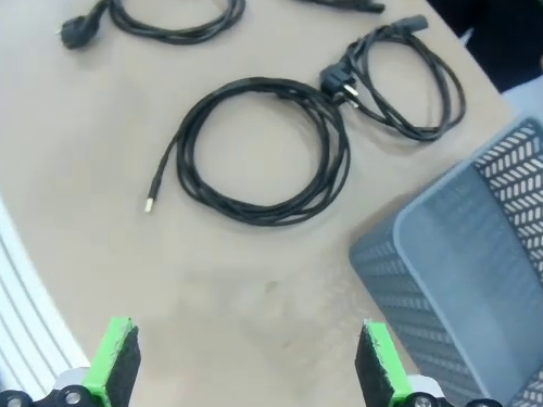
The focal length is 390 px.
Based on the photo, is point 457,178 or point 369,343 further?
point 457,178

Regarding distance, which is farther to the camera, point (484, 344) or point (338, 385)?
point (484, 344)

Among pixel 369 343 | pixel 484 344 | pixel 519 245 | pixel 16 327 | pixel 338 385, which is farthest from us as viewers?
pixel 16 327

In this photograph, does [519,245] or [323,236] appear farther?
[519,245]

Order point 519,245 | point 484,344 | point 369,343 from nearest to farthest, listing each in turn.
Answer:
point 369,343 → point 484,344 → point 519,245

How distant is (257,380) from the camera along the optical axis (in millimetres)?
350

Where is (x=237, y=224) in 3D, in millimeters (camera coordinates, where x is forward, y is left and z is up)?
(380, 33, -20)

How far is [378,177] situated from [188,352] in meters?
0.264

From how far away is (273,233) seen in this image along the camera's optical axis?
15.11 inches

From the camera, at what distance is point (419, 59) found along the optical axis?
0.462 metres

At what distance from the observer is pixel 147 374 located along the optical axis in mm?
336

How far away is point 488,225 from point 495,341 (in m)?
0.139

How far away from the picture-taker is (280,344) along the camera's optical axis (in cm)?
36.1

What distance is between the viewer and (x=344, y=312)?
1.237 feet

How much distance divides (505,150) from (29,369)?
660mm

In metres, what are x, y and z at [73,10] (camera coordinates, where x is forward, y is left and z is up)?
(0.405, 0.245, 0.240)

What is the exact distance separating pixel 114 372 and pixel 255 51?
0.396 meters

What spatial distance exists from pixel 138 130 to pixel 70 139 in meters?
0.075

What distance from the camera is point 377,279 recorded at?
346 millimetres

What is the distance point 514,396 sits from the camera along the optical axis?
377mm

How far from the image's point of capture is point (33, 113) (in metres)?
0.372

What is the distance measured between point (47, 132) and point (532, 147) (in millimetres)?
508

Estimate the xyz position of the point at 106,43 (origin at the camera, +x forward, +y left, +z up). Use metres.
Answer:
(0.402, 0.189, 0.184)
